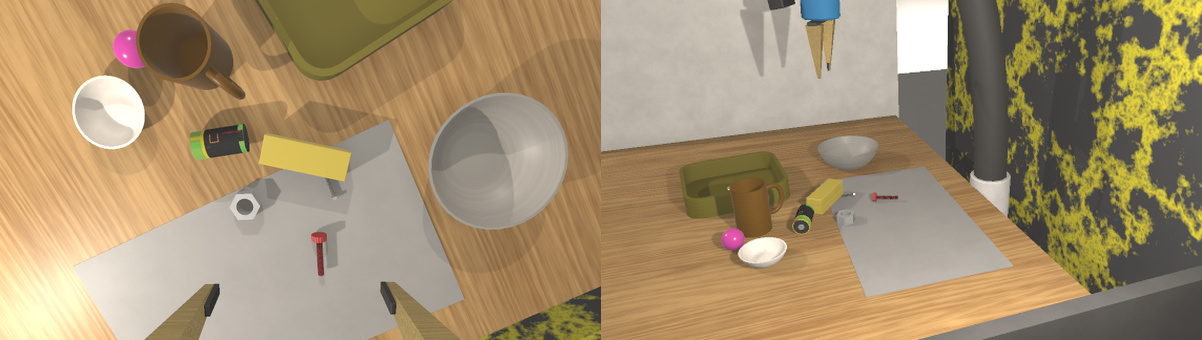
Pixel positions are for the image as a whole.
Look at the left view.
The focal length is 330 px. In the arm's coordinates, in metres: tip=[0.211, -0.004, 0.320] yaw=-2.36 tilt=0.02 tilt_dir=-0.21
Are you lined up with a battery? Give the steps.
Battery: pixel (219, 142)
Spot straight below the gripper: (301, 170)
Gap right in the picture ≈ -0.092 m
Gap up in the picture ≈ 0.038 m
Picture right, in the arm's axes = (cos(yaw), sin(yaw)) = (cos(-2.36), sin(-2.36)) = (-0.710, -0.704)
Picture up, in the arm's axes = (-sin(yaw), cos(yaw)) = (0.704, -0.710)
Move = gap right * picture right + gap up * picture up = -0.092 * (-0.710, -0.704) + 0.038 * (0.704, -0.710) = (0.092, 0.038) m
Target = tip + move = (0.211, -0.004) + (0.092, 0.038) = (0.303, 0.034) m
Length of the move = sqrt(0.092^2 + 0.038^2) = 0.100 m
Lined up (within 0.02 m)? 0.100 >= 0.02, so no
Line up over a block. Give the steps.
Block: pixel (305, 157)
Spot straight below the gripper: (301, 170)
Gap right in the picture ≈ 0.003 m
Gap up in the picture ≈ 0.022 m
Picture right, in the arm's axes = (cos(yaw), sin(yaw)) = (cos(-2.36), sin(-2.36)) = (-0.710, -0.704)
Picture up, in the arm's axes = (-sin(yaw), cos(yaw)) = (0.704, -0.710)
Move = gap right * picture right + gap up * picture up = 0.003 * (-0.710, -0.704) + 0.022 * (0.704, -0.710) = (0.013, -0.018) m
Target = tip + move = (0.211, -0.004) + (0.013, -0.018) = (0.224, -0.022) m
Length of the move = sqrt(0.013^2 + (-0.018)^2) = 0.022 m
Already lined up (within 0.02 m)? 0.022 >= 0.02, so no
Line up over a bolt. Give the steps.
Bolt: pixel (332, 189)
Spot straight below the gripper: (301, 170)
Gap right in the picture ≈ 0.036 m
Gap up in the picture ≈ -0.023 m
Picture right, in the arm's axes = (cos(yaw), sin(yaw)) = (cos(-2.36), sin(-2.36)) = (-0.710, -0.704)
Picture up, in the arm's axes = (-sin(yaw), cos(yaw)) = (0.704, -0.710)
Move = gap right * picture right + gap up * picture up = 0.036 * (-0.710, -0.704) + (-0.023) * (0.704, -0.710) = (-0.042, -0.009) m
Target = tip + move = (0.211, -0.004) + (-0.042, -0.009) = (0.169, -0.013) m
Length of the move = sqrt((-0.042)^2 + (-0.009)^2) = 0.043 m
Already lined up (within 0.02 m)? 0.043 >= 0.02, so no
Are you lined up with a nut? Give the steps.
Nut: pixel (242, 212)
Spot straight below the gripper: (301, 170)
Gap right in the picture ≈ -0.073 m
Gap up in the picture ≈ -0.050 m
Picture right, in the arm's axes = (cos(yaw), sin(yaw)) = (cos(-2.36), sin(-2.36)) = (-0.710, -0.704)
Picture up, in the arm's axes = (-sin(yaw), cos(yaw)) = (0.704, -0.710)
Move = gap right * picture right + gap up * picture up = -0.073 * (-0.710, -0.704) + (-0.050) * (0.704, -0.710) = (0.017, 0.087) m
Target = tip + move = (0.211, -0.004) + (0.017, 0.087) = (0.228, 0.083) m
Length of the move = sqrt(0.017^2 + 0.087^2) = 0.089 m
Lined up (within 0.02 m)? 0.089 >= 0.02, so no
